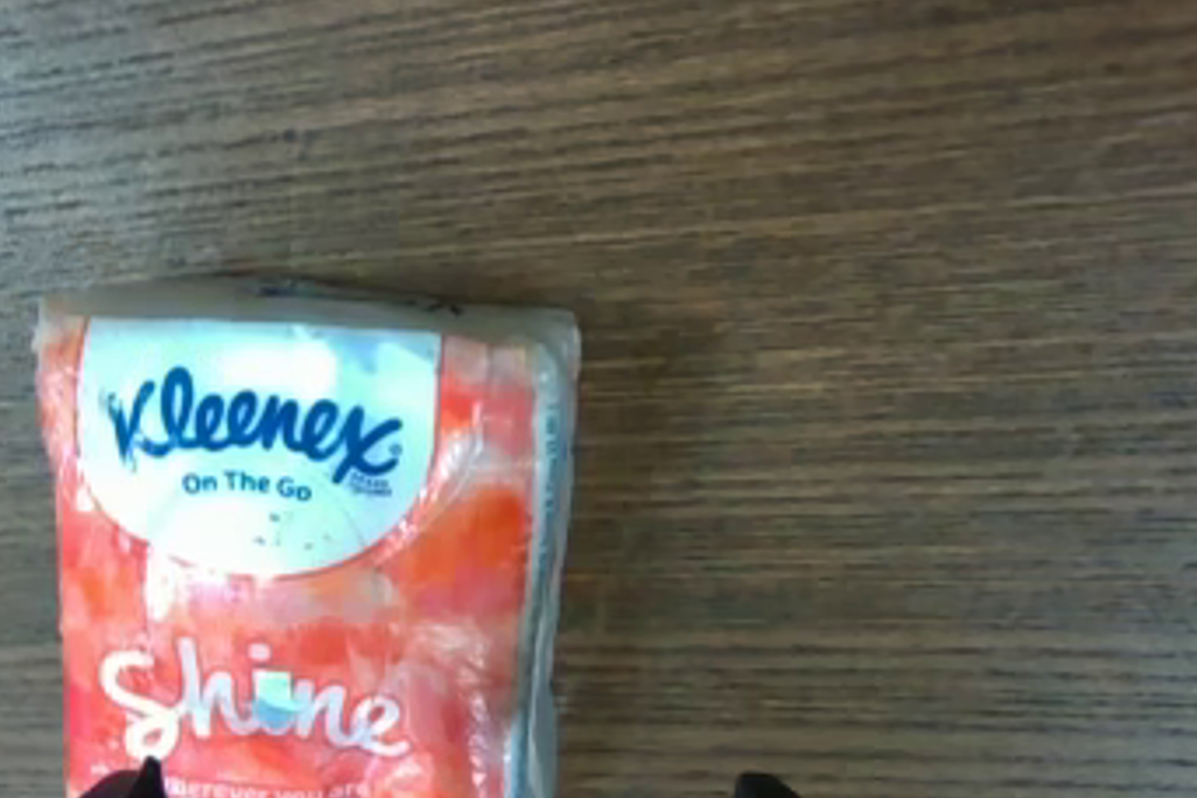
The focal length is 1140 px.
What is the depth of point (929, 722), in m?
0.13
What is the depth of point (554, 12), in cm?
12.1
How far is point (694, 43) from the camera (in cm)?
11.9
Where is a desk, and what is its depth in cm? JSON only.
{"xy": [1086, 134], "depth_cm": 11.4}
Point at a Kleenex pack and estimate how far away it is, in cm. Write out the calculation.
Position in the image: (299, 624)
Edge pixels: (59, 620), (552, 653)
Span in pixels = sqrt((552 - 59)**2 + (653 - 620)**2) = 494 px
Actual span ~ 5.2 cm
Distance from the camera = focal length * actual span / span in pixels = 1140 * 5.2 / 494 = 12.0 cm
